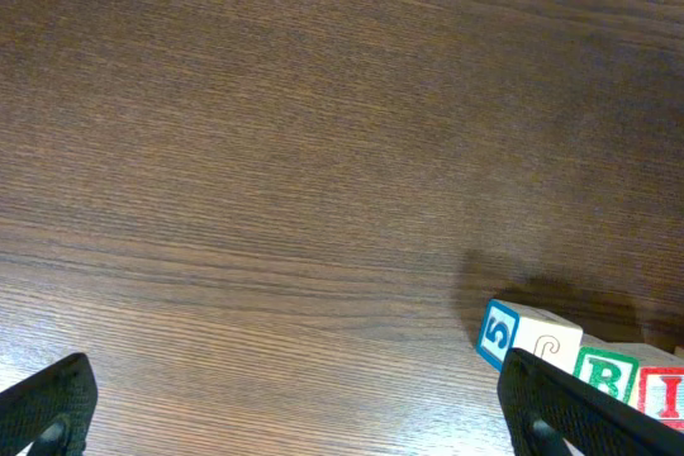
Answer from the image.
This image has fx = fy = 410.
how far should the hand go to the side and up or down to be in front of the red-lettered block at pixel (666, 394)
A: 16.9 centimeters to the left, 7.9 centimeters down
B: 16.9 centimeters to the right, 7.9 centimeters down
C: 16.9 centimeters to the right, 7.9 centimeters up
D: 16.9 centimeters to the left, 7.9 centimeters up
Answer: B
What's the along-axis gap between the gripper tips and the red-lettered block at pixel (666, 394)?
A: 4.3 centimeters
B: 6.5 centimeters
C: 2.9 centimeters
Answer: B
